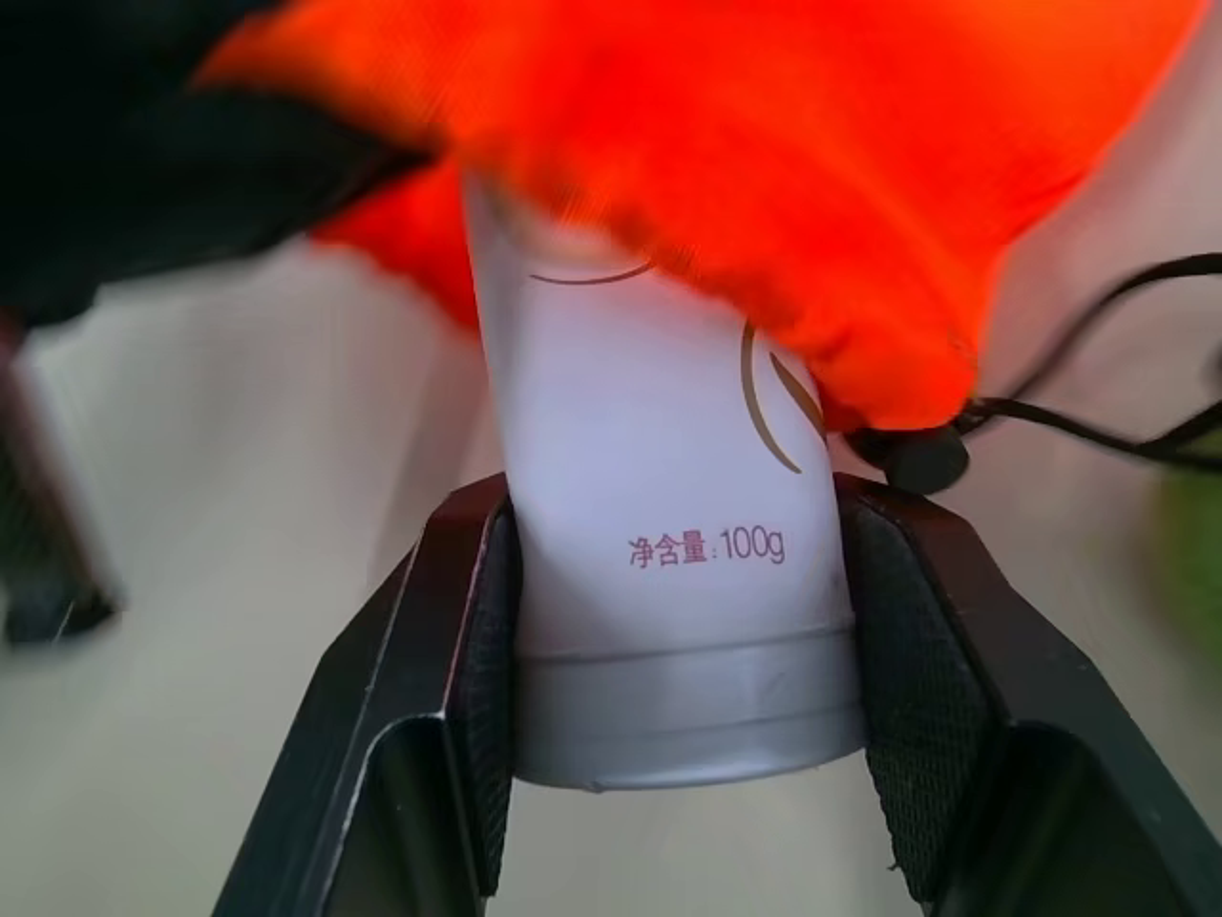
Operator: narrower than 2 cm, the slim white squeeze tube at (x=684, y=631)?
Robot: no
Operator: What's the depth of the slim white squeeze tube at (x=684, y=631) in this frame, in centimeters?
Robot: 7.4 cm or so.
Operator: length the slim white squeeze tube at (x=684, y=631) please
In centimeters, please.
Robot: 5.3 cm, roughly.
